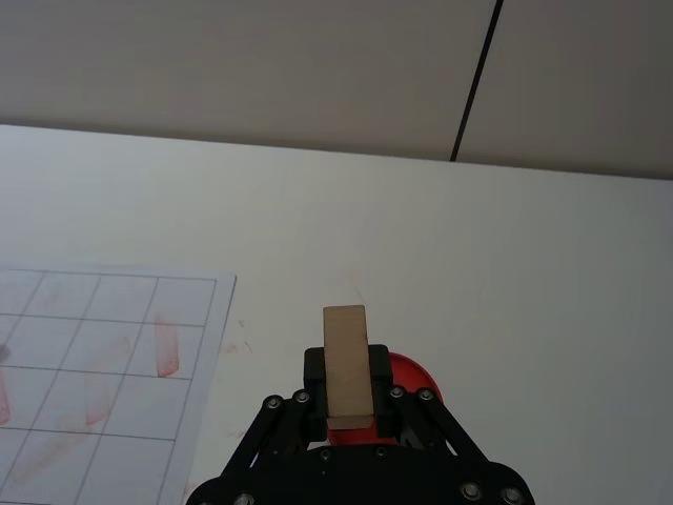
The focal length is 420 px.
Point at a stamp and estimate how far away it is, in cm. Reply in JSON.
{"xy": [347, 364], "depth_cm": 15.7}
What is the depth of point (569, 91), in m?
0.322
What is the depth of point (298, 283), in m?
0.303
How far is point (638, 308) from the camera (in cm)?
30.1
